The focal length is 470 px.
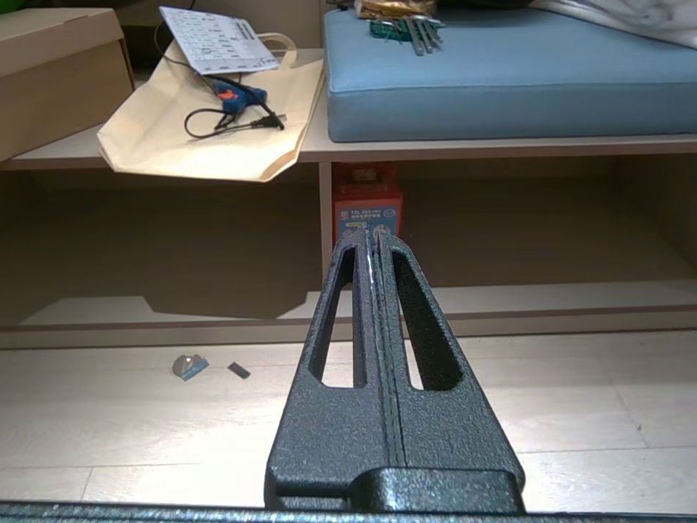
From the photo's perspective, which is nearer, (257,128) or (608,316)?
(257,128)

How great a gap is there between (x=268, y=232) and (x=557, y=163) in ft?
2.60

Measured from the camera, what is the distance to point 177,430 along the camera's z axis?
808mm

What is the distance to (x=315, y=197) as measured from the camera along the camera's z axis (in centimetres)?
121.2

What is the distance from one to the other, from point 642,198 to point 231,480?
113.4 cm

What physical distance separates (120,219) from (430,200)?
2.553 feet

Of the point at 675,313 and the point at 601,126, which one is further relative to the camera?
the point at 675,313

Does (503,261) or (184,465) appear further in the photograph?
(503,261)

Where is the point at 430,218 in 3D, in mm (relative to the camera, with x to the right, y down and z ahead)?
(200, -106, 1163)

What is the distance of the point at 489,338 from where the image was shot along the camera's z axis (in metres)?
0.97

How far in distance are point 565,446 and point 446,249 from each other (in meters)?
0.46

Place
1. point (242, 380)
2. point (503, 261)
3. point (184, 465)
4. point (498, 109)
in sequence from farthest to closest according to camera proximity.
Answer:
point (503, 261) > point (242, 380) > point (184, 465) > point (498, 109)

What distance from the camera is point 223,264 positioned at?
1021 mm

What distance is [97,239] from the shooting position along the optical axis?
1084 mm

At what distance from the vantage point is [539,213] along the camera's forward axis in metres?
1.18

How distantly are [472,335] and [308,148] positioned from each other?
1.717 feet

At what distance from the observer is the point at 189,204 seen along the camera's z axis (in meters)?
1.19

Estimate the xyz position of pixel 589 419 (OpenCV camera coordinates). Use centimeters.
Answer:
(42.2, 27.8, 83.9)

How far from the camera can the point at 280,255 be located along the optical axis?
1.05 m

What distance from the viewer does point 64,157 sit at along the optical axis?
0.67m

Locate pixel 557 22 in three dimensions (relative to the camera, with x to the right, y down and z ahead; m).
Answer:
(0.371, -0.425, 0.855)

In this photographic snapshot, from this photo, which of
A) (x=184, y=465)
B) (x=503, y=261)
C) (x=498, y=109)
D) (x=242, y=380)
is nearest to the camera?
(x=498, y=109)

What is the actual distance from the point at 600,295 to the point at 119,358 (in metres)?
0.97
